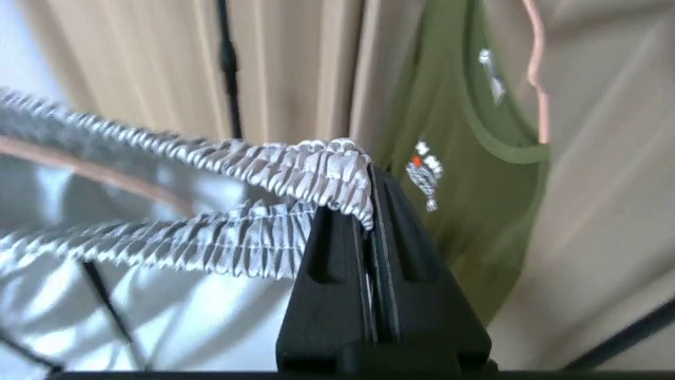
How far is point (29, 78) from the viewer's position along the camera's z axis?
1.127 m
